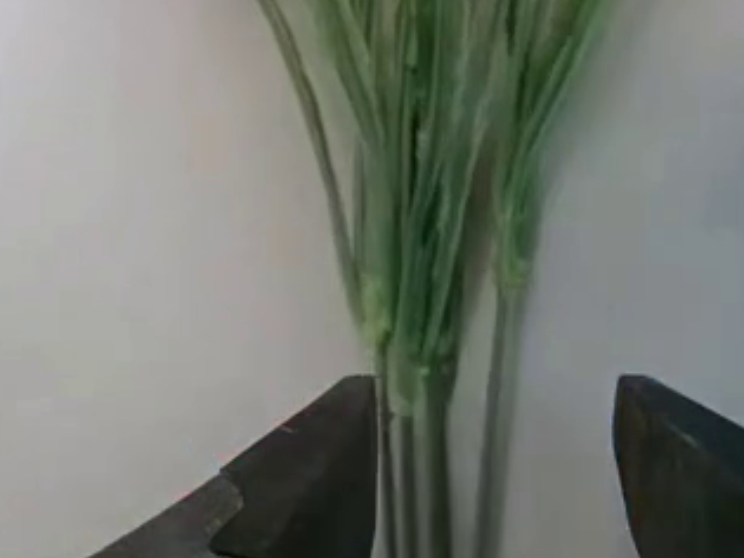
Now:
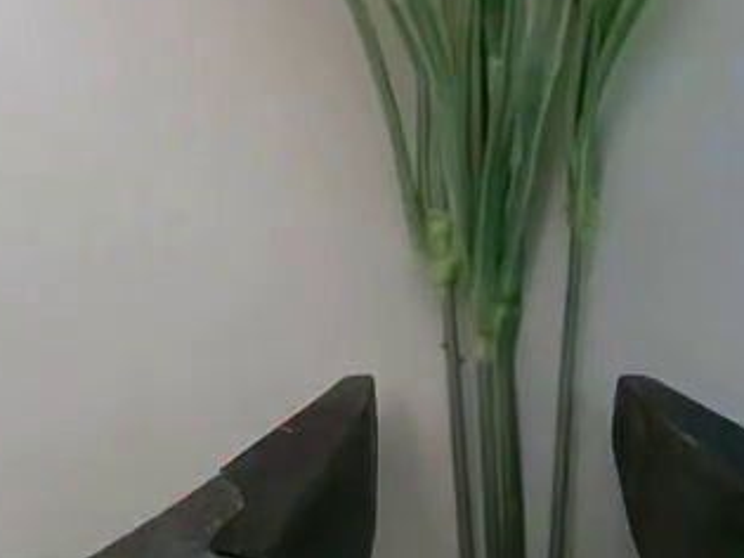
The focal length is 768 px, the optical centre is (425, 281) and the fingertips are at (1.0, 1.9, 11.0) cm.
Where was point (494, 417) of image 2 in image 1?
[424, 459]
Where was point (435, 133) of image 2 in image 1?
[371, 197]
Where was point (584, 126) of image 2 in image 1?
[511, 190]
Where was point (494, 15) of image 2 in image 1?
[423, 88]
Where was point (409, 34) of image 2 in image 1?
[345, 103]
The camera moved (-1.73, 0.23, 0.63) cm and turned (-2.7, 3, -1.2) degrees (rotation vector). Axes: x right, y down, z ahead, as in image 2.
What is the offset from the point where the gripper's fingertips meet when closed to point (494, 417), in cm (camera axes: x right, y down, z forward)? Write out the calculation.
In image 1: (424, 459)
Lens distortion: small
With the camera's turn undone = (424, 459) rotated by (2.7, -3, 1.2) degrees = (381, 421)
Disparity in x = 381 − 494 = -113 px
Pixels from centre = 381 − 425 = -44 px
Depth = (focal length × move right − pixels from centre × move ahead) ÷ disparity = (768 × (-1.73) − (-44) × 0.63) ÷ (-113) = (-1328.64 − (-27.72)) ÷ (-113) = -1300.92 ÷ (-113) = 11.5 cm
Right of the camera = (x − centre x) × depth ÷ focal length = (494 − 425) × 11.5 ÷ 768 = 1.0 cm
Down from the camera = (y − centre y) × depth ÷ focal length = (417 − 281) × 11.5 ÷ 768 = 2.0 cm
Offset = (right, down, depth) − fingertips = (1.0, 2.0, 11.5) − (1.0, 1.9, 11.0) = (0.0, 0.1, 0.5) cm
Is that point where the fingertips would close? yes
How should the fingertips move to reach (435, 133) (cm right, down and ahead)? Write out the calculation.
In image 1: (371, 197)
Lens distortion: small
With the camera's turn undone = (371, 197) rotated by (2.7, -3, 1.2) degrees = (332, 158)
Disparity in x = 332 − 435 = -103 px
Pixels from centre = 332 − 425 = -93 px
Depth = (focal length × move right − pixels from centre × move ahead) ÷ disparity = (768 × (-1.73) − (-93) × 0.63) ÷ (-103) = (-1328.64 − (-58.59)) ÷ (-103) = -1270.05 ÷ (-103) = 12.3 cm
Right of the camera = (x − centre x) × depth ÷ focal length = (435 − 425) × 12.3 ÷ 768 = 0.2 cm
Down from the camera = (y − centre y) × depth ÷ focal length = (133 − 281) × 12.3 ÷ 768 = -2.4 cm
Offset = (right, down, depth) − fingertips = (0.2, -2.4, 12.3) − (1.0, 1.9, 11.0) = (-0.8, -4.3, 1.3) cm
Is that point where the fingertips would close? no
